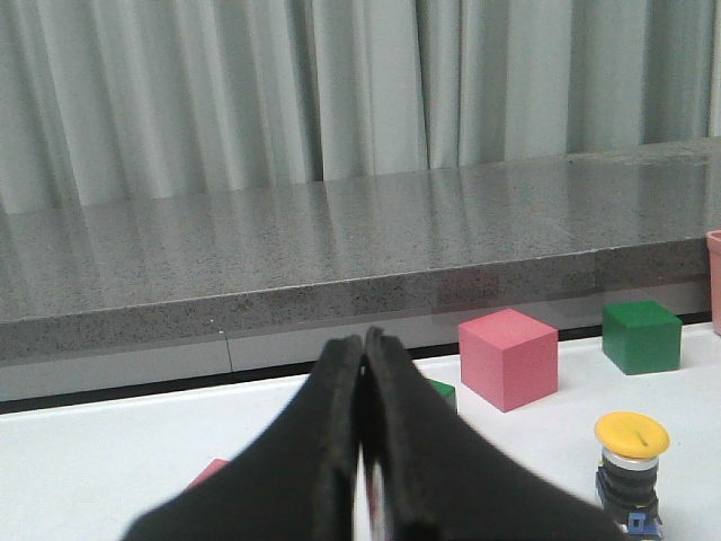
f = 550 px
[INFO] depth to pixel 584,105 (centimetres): 121
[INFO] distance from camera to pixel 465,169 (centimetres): 111
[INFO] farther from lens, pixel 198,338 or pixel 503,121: pixel 503,121
